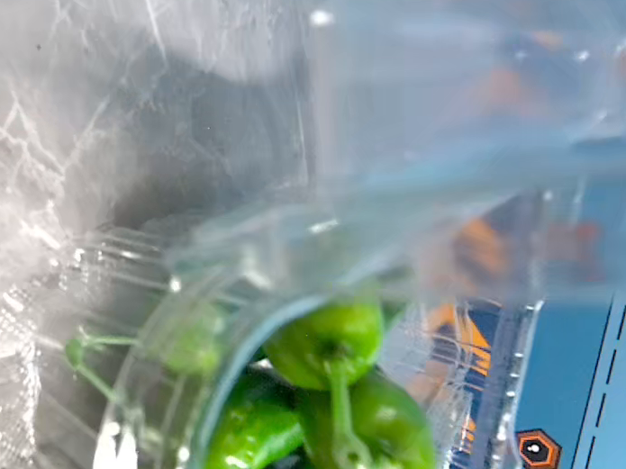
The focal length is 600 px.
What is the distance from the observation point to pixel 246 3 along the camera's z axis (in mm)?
169

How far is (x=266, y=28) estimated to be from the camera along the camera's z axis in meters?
0.184

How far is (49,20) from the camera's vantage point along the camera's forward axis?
9.9 cm

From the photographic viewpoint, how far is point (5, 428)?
0.347ft

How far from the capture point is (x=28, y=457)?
0.113 metres

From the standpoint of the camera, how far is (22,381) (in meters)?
0.108

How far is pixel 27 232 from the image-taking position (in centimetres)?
10.2

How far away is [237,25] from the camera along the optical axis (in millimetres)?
166

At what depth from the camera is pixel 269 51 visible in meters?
0.189
